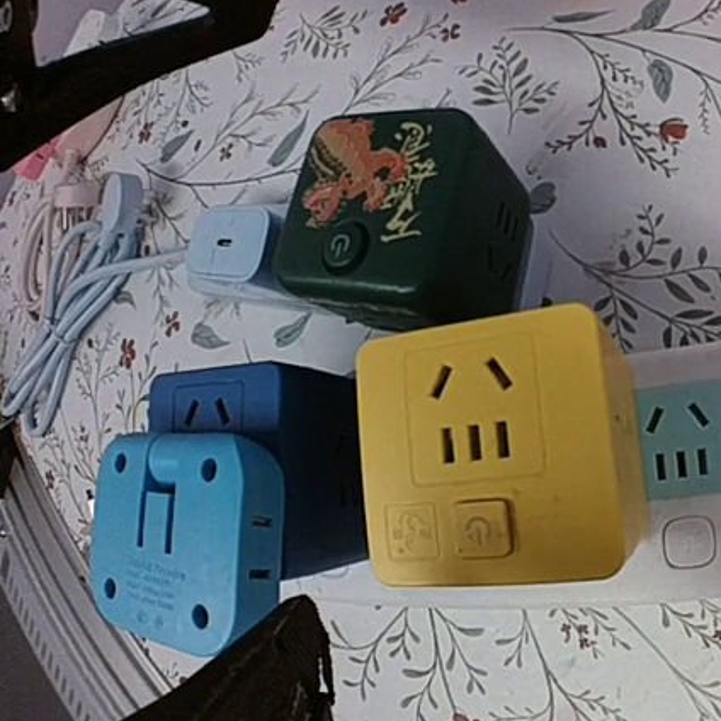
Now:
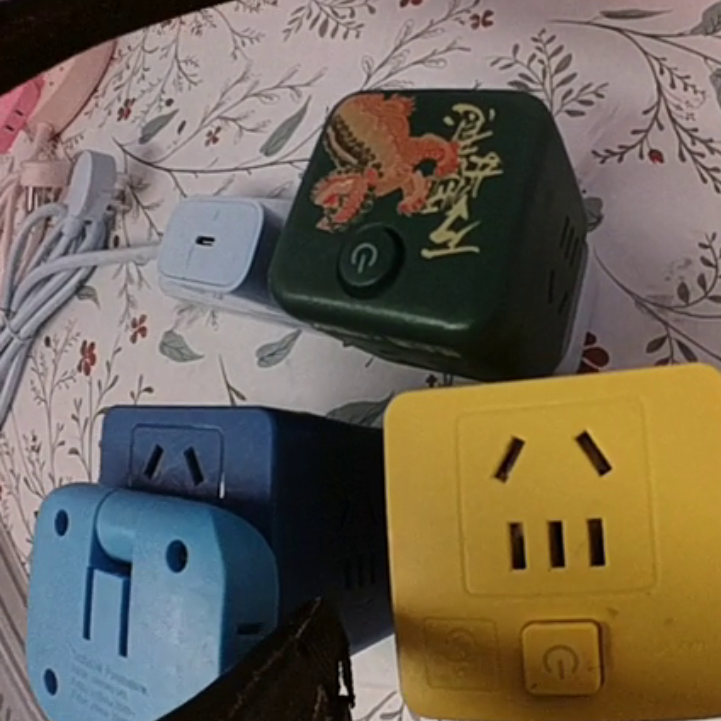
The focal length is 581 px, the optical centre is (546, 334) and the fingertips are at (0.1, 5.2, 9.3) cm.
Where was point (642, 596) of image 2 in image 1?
[537, 479]
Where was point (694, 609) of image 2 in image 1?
[575, 488]
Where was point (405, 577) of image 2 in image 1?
[372, 476]
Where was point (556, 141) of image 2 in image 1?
[485, 144]
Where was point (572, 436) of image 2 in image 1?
[483, 362]
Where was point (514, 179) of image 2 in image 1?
[446, 177]
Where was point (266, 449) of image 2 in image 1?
[274, 391]
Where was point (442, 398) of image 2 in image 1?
[395, 341]
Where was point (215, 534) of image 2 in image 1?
[236, 451]
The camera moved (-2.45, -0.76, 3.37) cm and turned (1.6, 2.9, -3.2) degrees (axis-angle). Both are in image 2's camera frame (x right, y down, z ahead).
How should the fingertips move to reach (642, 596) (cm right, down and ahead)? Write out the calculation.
Same point in image 1: (537, 479)
Lens distortion: large, but it has little effect on this depth
Without the rotation = (537, 479) rotated by (-1.6, -2.9, 3.2) degrees = (499, 495)
Parallax in x = 499 - 642 = -143 px
Pixels from centre = 499 - 546 = -47 px
Depth = (focal length * move right - pixels from centre * move ahead) / parallax = (581 * (-2.45) - (-47) * 3.37) / (-143) = (-1423.45 - (-158.39)) / (-143) = -1265.06 / (-143) = 8.8 cm
Right of the camera ~ 1.6 cm
Down from the camera ~ 4.3 cm
Offset = (right, down, depth) - fingertips = (1.6, 4.3, 8.8) - (0.1, 5.2, 9.3) = (1.5, -0.9, -0.5) cm
Between the fingers? maybe
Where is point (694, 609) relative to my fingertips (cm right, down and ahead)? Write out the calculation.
Same point in image 1: (575, 488)
Lens distortion: too large to triangulate
Depth by eye ~ 8.1 cm
Right of the camera ~ 2.3 cm
Down from the camera ~ 4.2 cm
Offset = (right, down, depth) - fingertips = (2.3, 4.2, 8.1) - (0.1, 5.2, 9.3) = (2.2, -1.0, -1.2) cm
Between the fingers? maybe
